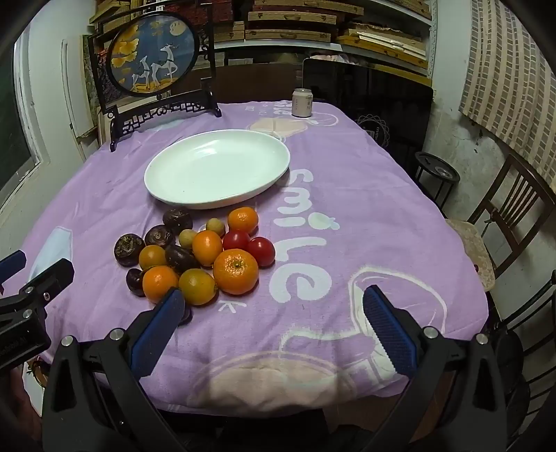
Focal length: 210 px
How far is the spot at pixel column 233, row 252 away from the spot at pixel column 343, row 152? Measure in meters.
0.344

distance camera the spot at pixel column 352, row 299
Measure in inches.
7.9

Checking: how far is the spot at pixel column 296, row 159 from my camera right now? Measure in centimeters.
39.8

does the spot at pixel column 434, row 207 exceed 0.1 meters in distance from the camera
Yes.

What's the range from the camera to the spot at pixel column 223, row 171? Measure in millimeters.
361

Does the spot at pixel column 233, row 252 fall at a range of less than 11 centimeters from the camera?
No.

